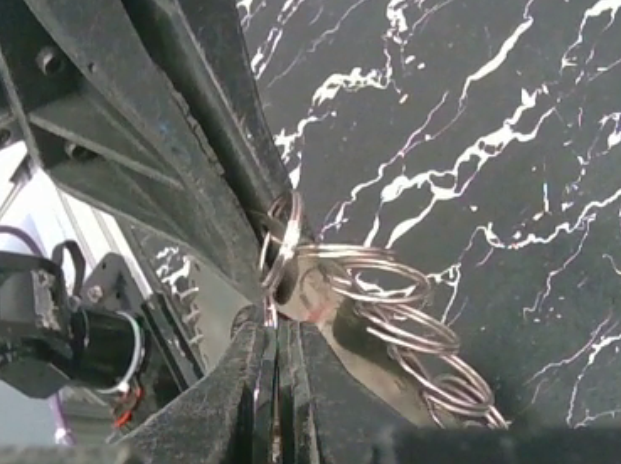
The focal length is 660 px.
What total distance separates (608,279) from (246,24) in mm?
372

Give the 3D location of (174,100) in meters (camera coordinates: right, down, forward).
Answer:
(-0.030, -0.029, 0.147)

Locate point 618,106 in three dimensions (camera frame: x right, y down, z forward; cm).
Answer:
(16.2, -6.6, 35.2)

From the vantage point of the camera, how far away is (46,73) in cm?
16.3

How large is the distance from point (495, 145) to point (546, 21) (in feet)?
0.261

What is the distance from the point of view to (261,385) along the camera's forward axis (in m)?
0.112

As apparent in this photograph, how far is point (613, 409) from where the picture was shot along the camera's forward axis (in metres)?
0.310

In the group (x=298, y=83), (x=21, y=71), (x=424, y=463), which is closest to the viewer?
(x=424, y=463)

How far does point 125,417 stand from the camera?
0.509m

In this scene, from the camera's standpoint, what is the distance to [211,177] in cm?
15.0

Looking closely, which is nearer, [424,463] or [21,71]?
[424,463]

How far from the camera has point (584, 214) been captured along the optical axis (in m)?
0.346

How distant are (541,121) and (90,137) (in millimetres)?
283

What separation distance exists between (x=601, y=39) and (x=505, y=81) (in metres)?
0.056

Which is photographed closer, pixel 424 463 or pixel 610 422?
pixel 424 463

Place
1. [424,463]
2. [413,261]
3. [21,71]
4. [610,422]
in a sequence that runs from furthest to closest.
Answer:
[413,261], [610,422], [21,71], [424,463]

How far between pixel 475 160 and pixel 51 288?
0.953ft

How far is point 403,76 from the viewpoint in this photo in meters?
0.447

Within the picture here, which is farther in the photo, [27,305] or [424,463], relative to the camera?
[27,305]

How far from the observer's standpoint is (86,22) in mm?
137

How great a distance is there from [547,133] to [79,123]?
28.1 centimetres

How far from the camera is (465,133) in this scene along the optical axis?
0.405 metres

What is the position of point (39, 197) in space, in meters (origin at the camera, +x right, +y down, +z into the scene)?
(-0.294, -0.037, 0.709)
